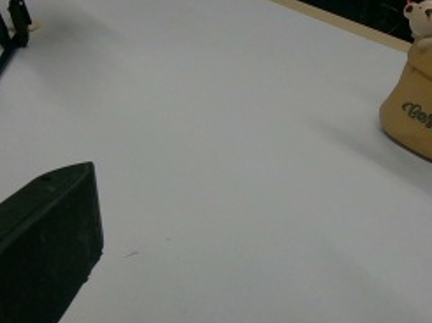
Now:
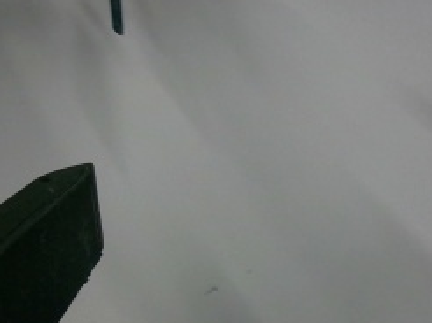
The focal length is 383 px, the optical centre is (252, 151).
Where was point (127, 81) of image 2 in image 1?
[70, 111]
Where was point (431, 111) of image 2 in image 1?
[329, 129]
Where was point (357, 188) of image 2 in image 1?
[266, 180]
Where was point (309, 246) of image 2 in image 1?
[223, 220]
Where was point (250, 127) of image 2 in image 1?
[176, 140]
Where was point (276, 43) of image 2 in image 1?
[203, 86]
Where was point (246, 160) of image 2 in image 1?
[172, 163]
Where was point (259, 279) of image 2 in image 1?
[176, 245]
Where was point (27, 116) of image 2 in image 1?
out of view
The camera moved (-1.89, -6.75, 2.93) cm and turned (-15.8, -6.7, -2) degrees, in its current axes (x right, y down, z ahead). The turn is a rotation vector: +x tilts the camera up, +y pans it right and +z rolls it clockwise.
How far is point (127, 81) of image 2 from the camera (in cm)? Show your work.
Match in image 1: (70, 111)
Lens distortion: small
Without the rotation = (70, 111) rotated by (15.8, 6.7, 2) degrees = (115, -3)
Disparity in y = -3 - 81 = -84 px
Pixels from centre = -3 - 151 = -154 px
Depth = (focal length * move down - pixels from centre * move ahead) / disparity = (383 * (-6.75) - (-154) * 2.93) / (-84) = (-2585.25 - (-451.22)) / (-84) = -2134.03 / (-84) = 25.4 cm
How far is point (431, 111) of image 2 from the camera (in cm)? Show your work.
Match in image 1: (329, 129)
Lens distortion: small
Without the rotation = (329, 129) rotated by (15.8, 6.7, 2) degrees = (386, 20)
Disparity in y = 20 - 111 = -91 px
Pixels from centre = 20 - 151 = -131 px
Depth = (focal length * move down - pixels from centre * move ahead) / disparity = (383 * (-6.75) - (-131) * 2.93) / (-91) = (-2585.25 - (-383.83)) / (-91) = -2201.42 / (-91) = 24.2 cm
